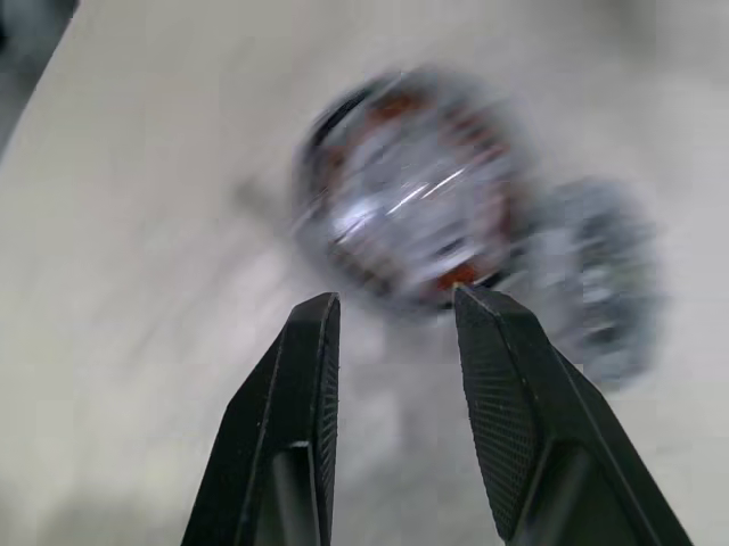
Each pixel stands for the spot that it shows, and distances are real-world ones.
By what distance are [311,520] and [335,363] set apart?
2.7cm

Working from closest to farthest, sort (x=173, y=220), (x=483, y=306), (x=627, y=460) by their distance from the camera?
(x=627, y=460) → (x=483, y=306) → (x=173, y=220)

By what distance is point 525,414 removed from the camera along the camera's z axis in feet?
0.21

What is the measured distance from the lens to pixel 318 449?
6.1 cm

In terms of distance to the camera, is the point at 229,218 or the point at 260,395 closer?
the point at 260,395

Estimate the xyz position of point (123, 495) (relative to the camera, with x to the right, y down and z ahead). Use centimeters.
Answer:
(-7.7, 7.4, 14.6)

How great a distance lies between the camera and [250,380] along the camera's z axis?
7.0cm

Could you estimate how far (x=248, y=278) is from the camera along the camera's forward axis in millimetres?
163

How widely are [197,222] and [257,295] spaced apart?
0.03 meters

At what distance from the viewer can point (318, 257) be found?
0.549 ft

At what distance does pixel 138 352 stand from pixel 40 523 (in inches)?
2.35

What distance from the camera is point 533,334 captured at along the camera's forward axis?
0.07 meters

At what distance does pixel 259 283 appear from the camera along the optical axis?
0.537 feet

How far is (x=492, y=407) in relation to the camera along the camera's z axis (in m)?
0.07

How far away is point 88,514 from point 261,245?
0.10 m

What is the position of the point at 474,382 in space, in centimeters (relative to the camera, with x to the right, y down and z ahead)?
(2.2, 2.1, 8.5)

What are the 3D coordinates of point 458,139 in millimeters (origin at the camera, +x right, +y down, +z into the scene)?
(38, -51, 170)

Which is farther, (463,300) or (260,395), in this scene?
(463,300)

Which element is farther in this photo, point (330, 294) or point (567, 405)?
point (330, 294)

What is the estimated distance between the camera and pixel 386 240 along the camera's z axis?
0.522ft

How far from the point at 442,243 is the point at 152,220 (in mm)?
105

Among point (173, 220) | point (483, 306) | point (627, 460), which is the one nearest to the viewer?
point (627, 460)
